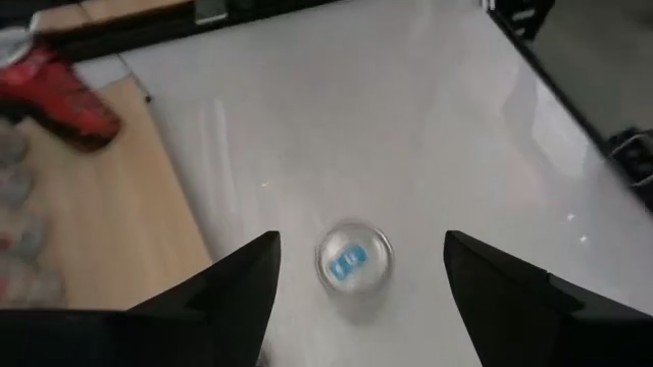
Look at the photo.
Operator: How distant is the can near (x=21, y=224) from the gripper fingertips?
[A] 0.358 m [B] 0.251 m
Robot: [A] 0.358 m
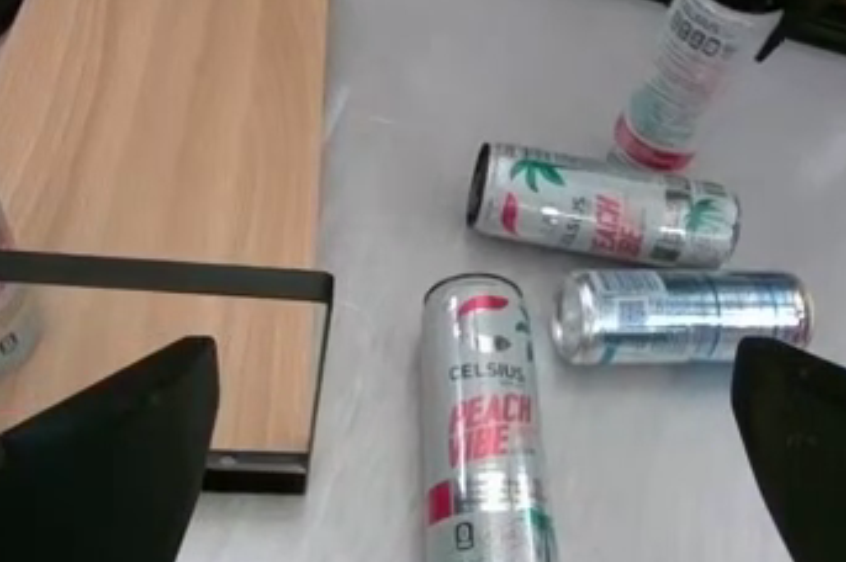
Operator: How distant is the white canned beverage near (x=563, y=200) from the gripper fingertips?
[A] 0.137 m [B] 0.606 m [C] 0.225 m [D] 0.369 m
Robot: [D] 0.369 m
